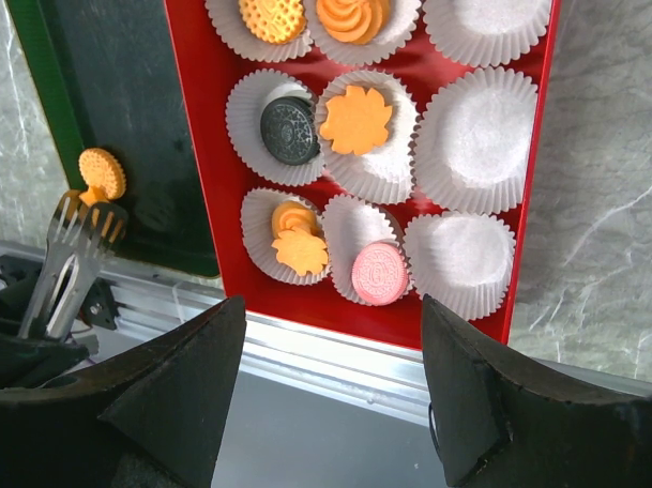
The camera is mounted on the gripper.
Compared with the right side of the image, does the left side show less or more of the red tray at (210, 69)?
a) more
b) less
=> a)
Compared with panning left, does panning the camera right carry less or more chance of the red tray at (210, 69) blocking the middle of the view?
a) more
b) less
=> b)
